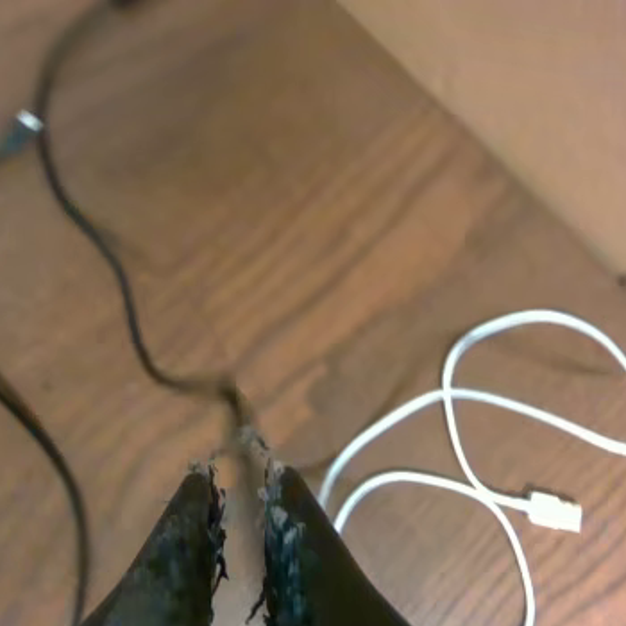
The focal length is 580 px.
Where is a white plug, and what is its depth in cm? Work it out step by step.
Position in the image: (555, 512)
Opposite edges: (527, 506), (582, 517)
Size in the image = sqrt((582 - 527)^2 + (517 - 506)^2) = 56 px
True size: about 2.9 cm
Distance = focal length * true size / size in the image = 580 * 2.9 / 56 = 30.0 cm
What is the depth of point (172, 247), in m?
0.324
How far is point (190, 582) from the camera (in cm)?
6.6
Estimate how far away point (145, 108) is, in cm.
34.0
